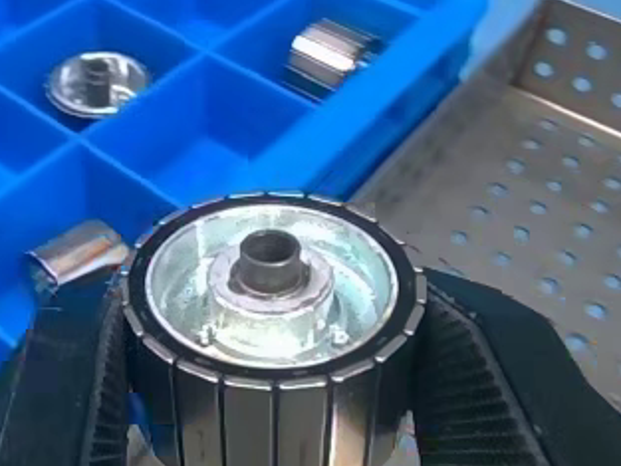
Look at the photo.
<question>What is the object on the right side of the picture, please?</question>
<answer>It is a grey metal tray or panel with many small round holes.</answer>
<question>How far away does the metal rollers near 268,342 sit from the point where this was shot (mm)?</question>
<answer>84</answer>
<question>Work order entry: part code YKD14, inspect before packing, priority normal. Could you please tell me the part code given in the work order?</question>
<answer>The part code in the work order is YKD14.</answer>
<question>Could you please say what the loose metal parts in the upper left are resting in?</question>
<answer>A blue divided tray</answer>
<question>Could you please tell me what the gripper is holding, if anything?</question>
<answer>A round, ridged metal part</answer>
